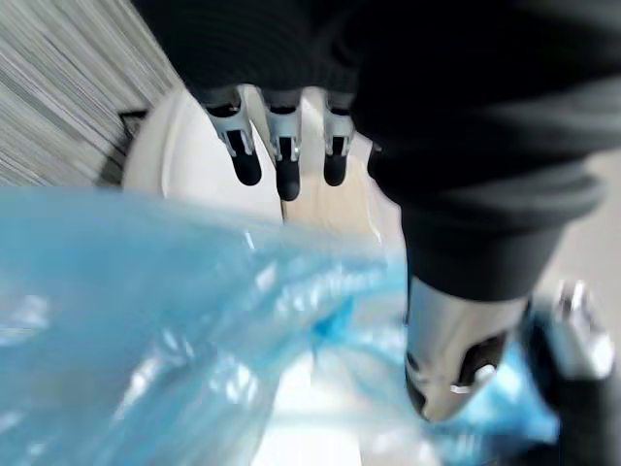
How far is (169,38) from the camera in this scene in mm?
68

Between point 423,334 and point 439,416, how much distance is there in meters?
0.03

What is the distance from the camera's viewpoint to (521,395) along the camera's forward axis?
0.341ft

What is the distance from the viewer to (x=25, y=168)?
622 millimetres

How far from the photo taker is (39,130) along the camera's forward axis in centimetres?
66.1

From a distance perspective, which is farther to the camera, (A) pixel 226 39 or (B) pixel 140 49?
(B) pixel 140 49

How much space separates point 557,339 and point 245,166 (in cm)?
17.3

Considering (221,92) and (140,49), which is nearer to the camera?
(221,92)

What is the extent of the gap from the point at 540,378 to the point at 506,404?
0.058 ft

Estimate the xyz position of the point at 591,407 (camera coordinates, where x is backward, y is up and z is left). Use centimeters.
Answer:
(-9.5, -5.5, -9.0)

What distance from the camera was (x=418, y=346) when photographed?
0.07m

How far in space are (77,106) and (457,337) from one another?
3.409 ft

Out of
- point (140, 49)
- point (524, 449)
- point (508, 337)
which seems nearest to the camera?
point (508, 337)

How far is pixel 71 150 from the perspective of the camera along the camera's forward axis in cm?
72.8

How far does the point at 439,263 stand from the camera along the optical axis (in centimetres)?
5.4

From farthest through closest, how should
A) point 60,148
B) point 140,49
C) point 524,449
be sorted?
point 140,49
point 60,148
point 524,449

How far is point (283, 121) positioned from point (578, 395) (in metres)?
0.16

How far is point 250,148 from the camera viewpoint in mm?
163

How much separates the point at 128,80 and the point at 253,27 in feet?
3.92

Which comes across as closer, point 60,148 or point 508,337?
point 508,337

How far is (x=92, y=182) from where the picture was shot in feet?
2.54

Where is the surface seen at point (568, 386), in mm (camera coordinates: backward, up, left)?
(-100, -50, -86)

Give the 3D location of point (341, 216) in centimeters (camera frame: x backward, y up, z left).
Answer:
(-95.8, 8.1, -7.3)
